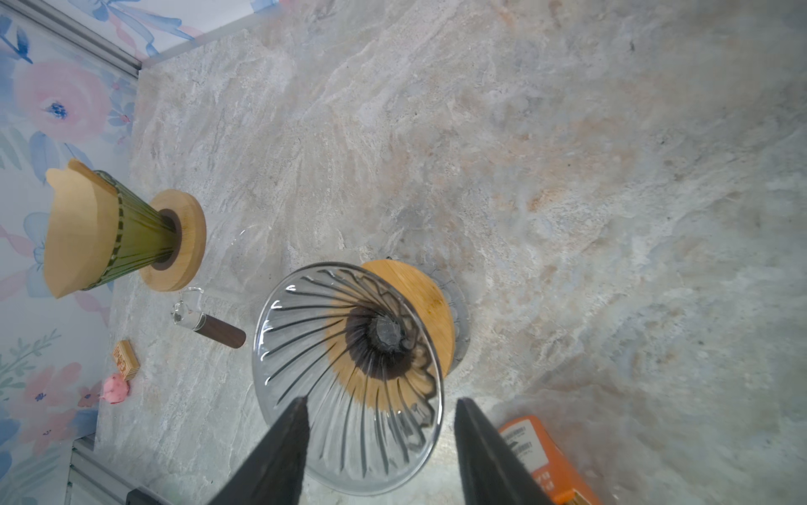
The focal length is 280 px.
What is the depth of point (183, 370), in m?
0.45
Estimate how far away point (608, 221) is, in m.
0.24
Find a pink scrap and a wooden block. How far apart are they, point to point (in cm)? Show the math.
Pink scrap: pixel (116, 388), depth ≈ 48.2 cm
Wooden block: pixel (127, 359), depth ≈ 48.8 cm
Gap across the image ≈ 4.6 cm
Depth gap = 48.8 - 48.2 = 0.6 cm
Total distance = √(gap across the image² + depth gap²) = √(4.6² + 0.6²) = 4.6 cm
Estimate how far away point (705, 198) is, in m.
0.22
